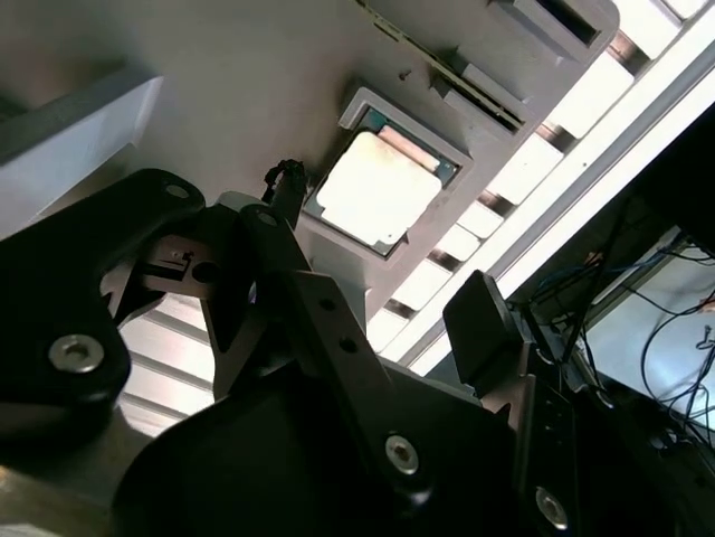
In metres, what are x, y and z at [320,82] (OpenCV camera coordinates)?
(-0.014, -0.073, 0.177)

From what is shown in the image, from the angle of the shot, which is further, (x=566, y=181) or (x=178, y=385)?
(x=178, y=385)

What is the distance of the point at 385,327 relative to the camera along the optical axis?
261 mm

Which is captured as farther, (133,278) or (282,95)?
(282,95)

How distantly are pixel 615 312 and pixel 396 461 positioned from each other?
132.1 cm

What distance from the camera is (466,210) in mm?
217

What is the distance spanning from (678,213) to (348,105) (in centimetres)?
100.6

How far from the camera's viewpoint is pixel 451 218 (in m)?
0.21

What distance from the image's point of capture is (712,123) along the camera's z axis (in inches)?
36.92

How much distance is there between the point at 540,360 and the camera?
0.12 m

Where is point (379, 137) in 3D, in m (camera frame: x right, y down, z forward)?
(0.009, -0.051, 0.176)

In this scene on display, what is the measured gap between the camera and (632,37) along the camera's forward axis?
0.574 feet

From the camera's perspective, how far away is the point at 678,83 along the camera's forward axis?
0.18 m

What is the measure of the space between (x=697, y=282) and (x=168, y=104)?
135.8 cm

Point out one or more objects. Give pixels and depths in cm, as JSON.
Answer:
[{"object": "cpu", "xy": [380, 185], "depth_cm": 18.6}]

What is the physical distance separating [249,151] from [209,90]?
0.095 ft

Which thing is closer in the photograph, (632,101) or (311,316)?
(311,316)

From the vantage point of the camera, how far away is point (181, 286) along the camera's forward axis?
0.332 ft
